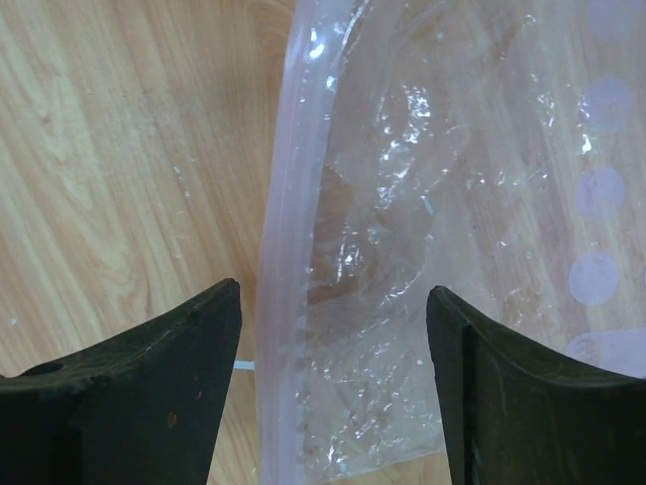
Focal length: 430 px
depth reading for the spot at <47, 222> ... 17.1 cm
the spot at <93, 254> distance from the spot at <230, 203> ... 5.7 cm
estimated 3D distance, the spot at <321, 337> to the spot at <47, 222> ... 11.7 cm
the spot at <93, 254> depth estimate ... 17.5 cm
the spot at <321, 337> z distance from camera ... 19.0 cm
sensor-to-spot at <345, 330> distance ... 19.0 cm
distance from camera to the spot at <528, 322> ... 19.9 cm
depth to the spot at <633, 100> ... 18.8 cm
